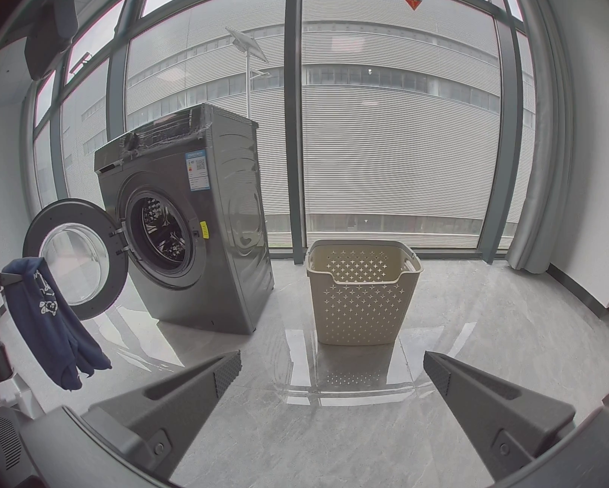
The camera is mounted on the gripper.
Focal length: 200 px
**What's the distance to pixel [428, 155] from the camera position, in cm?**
108.3 centimeters.

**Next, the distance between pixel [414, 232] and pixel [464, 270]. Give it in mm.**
463 millimeters.

